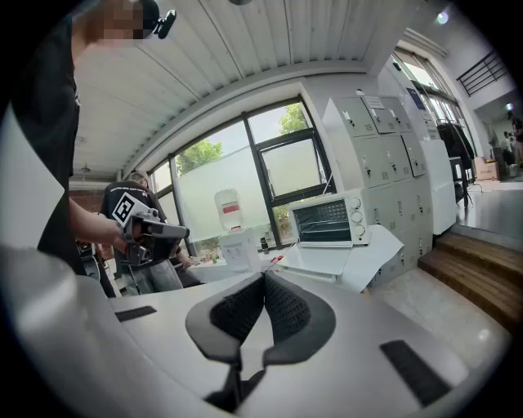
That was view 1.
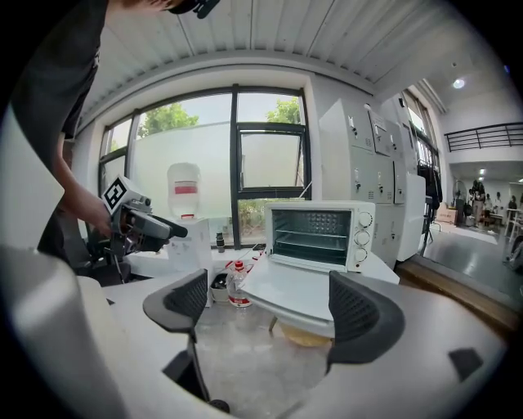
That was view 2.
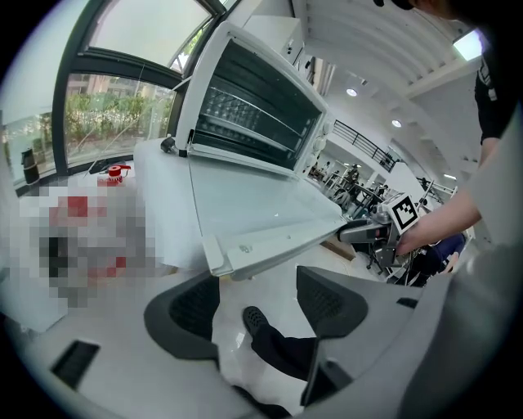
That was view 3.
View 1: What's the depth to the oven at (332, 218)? 0.63m
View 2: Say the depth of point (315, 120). 1.21m
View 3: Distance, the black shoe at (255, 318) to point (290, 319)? 0.29m
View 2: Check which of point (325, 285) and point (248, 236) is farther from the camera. point (248, 236)
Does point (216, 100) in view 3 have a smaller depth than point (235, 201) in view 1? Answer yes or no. yes
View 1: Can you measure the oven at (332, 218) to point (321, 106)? 1.56m
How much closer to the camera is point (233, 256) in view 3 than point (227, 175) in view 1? 1.86m
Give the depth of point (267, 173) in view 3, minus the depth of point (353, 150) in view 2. -0.46m
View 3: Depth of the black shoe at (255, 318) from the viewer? 0.55m
